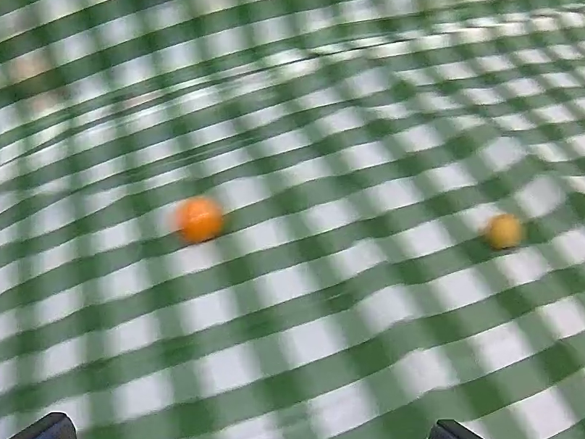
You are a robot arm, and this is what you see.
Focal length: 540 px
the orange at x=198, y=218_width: 4 cm
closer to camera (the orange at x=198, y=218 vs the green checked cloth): the orange
